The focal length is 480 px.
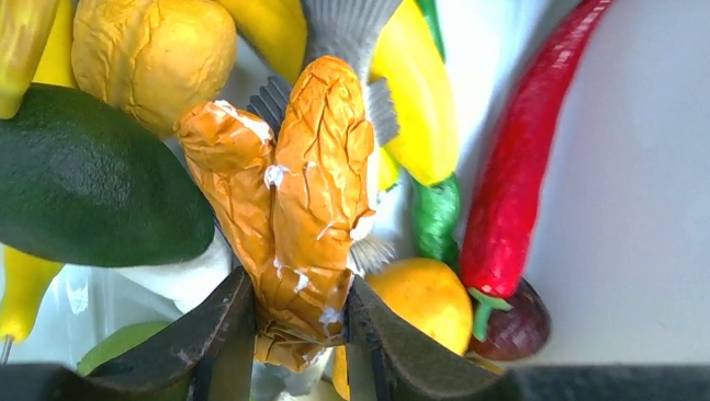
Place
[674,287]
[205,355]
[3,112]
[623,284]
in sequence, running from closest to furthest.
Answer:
[205,355] < [3,112] < [674,287] < [623,284]

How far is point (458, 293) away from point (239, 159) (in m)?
0.135

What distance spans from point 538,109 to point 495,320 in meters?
0.104

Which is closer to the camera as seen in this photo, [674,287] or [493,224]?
[674,287]

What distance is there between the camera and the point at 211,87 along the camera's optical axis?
0.555 feet

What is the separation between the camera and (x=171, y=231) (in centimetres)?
16.6

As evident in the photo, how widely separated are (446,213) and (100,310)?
0.182 metres

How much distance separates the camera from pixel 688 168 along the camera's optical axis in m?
0.194

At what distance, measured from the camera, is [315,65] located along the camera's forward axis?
12.6 cm

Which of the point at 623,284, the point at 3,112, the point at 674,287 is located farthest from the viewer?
the point at 623,284

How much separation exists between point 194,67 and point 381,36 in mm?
65

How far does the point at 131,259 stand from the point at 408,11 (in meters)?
0.130

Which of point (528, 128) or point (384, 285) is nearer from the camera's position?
point (384, 285)

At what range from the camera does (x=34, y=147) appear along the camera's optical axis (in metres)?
0.126

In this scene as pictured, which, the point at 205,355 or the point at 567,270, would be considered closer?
the point at 205,355

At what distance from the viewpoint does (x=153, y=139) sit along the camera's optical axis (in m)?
0.159

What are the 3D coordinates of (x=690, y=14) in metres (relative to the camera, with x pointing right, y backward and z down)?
(0.128, -0.197, -0.071)

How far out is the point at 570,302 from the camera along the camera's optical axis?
244 millimetres

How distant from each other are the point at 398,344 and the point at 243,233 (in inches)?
2.18

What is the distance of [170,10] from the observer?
6.16 inches

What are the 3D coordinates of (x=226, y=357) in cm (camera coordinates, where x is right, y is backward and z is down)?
(-2.2, -7.7, 2.7)

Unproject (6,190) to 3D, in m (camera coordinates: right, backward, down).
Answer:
(-0.100, -0.125, -0.003)

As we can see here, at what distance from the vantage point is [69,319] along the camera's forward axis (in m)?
0.225
